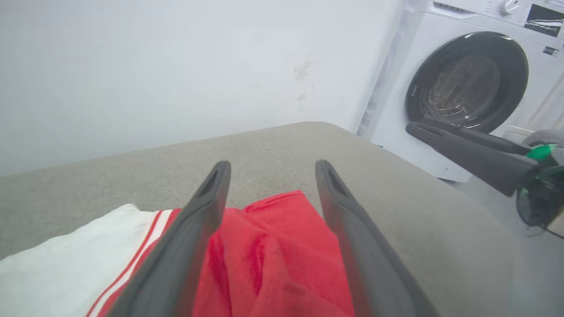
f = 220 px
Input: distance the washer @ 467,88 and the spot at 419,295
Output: ~108.6 centimetres
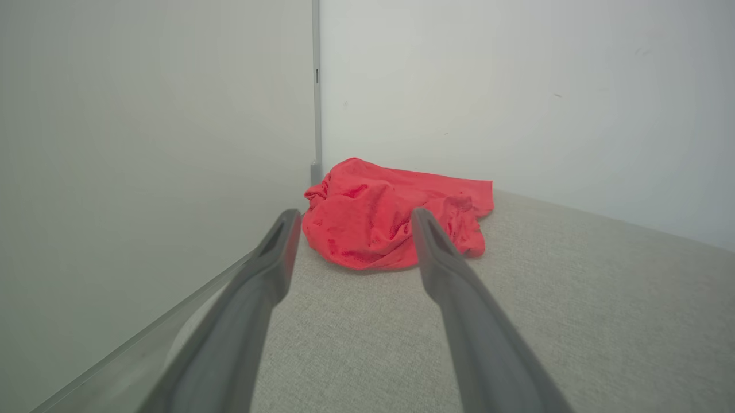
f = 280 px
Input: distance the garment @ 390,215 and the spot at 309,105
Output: ~63.1 centimetres
